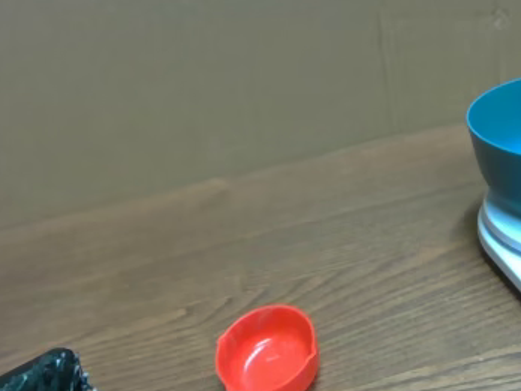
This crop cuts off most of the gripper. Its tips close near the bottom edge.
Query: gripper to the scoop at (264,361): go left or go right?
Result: Left.
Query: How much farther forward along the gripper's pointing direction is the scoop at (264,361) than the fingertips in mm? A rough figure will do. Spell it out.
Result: One hundred sixty-seven millimetres.
